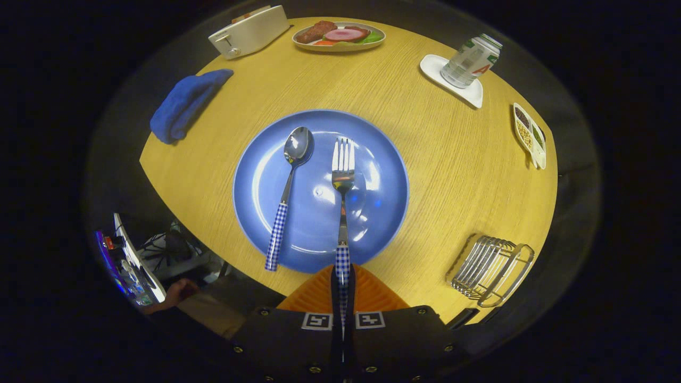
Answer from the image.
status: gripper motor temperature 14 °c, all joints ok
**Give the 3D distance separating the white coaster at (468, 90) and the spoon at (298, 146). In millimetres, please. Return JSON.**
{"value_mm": 284}

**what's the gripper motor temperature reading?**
the gripper motor is at 14 °c.

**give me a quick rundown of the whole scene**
a wide fisheye view looks down at a light wooden table with a blue plate in the middle, holding a spoon and a fork with checkered handles. around it are a blue cloth, a white container, a dish of food, a can on a white dish, a small divided dish and a metal wire rack. the edges of the view are dark, and part of a gripper shows at the bottom.

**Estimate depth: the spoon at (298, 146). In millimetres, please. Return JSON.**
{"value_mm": 174}

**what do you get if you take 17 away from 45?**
it's 28

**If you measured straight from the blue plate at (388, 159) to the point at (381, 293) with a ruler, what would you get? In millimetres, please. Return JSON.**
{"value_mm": 143}

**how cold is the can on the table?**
can't tell from a photo

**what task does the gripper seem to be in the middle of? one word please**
tablesetting

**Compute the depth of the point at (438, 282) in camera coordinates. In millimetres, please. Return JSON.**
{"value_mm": 180}

